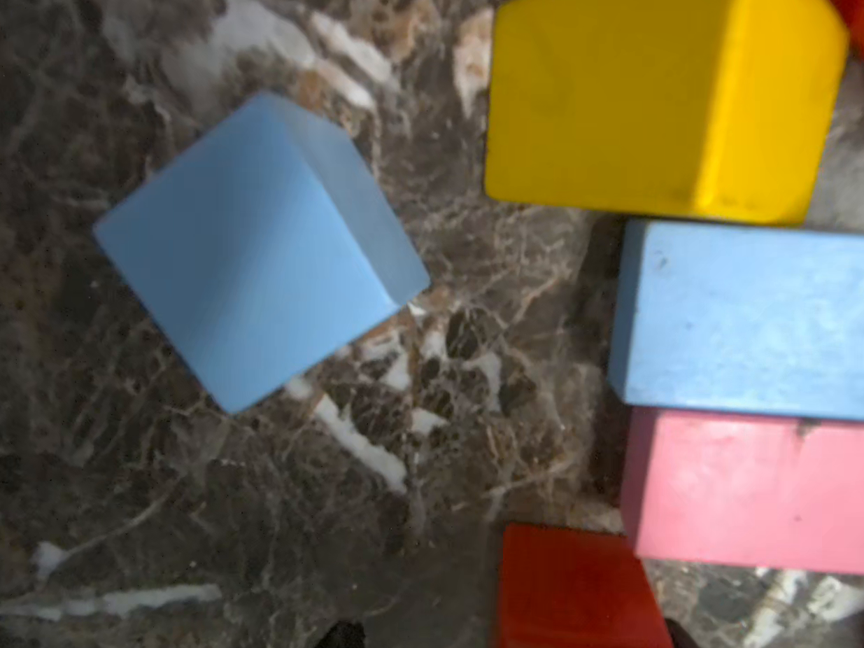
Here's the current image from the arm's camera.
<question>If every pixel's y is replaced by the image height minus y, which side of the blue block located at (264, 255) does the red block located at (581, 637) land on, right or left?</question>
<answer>Right</answer>
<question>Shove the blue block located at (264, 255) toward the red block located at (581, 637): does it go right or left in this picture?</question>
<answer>Right</answer>
